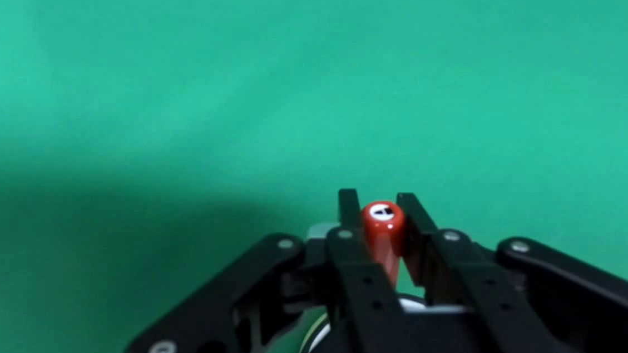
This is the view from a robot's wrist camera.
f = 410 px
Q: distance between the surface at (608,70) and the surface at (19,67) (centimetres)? About 47.6 cm apart.
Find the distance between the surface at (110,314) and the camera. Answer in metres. 0.267 m from the camera.
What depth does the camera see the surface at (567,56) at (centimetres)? Around 34.8 cm.
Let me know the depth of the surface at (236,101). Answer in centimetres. The depth is 31.5 cm.
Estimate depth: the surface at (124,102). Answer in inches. Roughly 12.1 in.
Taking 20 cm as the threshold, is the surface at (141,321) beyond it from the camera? yep
